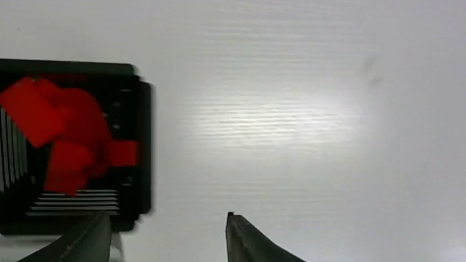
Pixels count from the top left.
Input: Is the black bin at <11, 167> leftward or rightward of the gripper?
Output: left
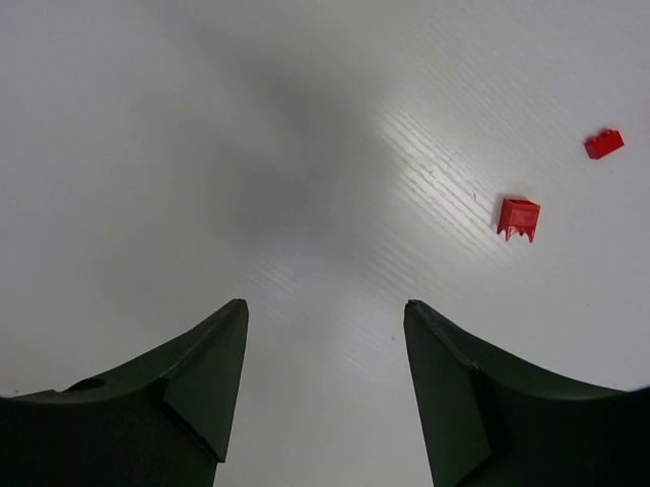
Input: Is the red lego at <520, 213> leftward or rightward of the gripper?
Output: right
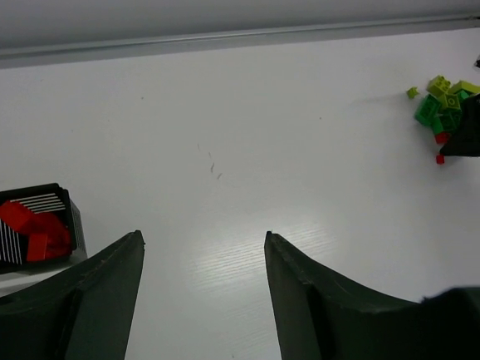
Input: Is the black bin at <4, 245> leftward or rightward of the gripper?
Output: left
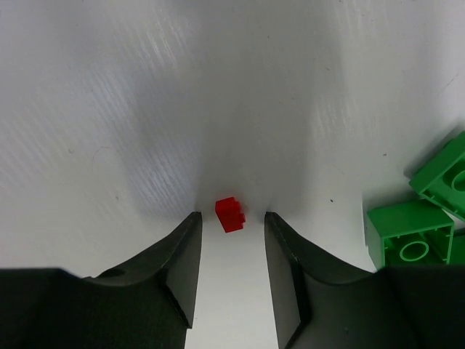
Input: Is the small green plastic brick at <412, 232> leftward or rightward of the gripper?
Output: right
